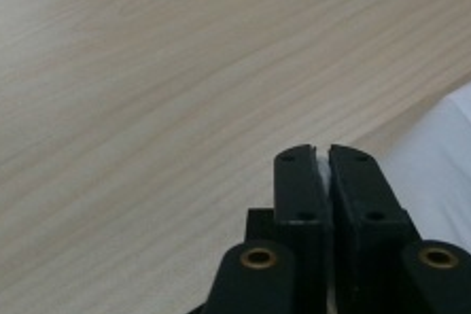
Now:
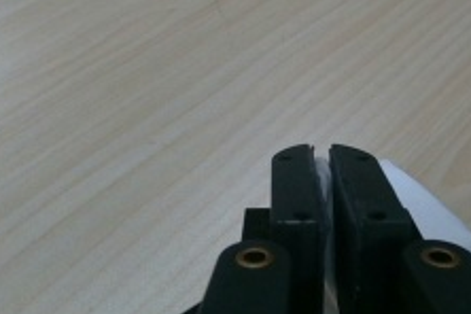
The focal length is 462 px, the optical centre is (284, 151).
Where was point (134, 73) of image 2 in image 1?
out of view
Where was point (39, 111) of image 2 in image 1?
out of view
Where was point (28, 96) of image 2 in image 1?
out of view
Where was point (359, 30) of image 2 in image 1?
out of view
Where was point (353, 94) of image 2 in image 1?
out of view
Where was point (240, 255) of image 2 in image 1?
on the gripper
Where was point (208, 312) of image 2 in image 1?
on the gripper
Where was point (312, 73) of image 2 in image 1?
out of view
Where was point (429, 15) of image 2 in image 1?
out of view
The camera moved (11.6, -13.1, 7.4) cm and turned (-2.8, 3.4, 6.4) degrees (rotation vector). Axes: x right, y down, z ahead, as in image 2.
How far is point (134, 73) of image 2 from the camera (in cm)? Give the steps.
Same point in image 1: out of view, so can't triangulate
Depth by eye ≈ 23.8 cm
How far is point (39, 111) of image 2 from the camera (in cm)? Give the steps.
Same point in image 1: out of view, so can't triangulate
Depth by eye ≈ 22.1 cm
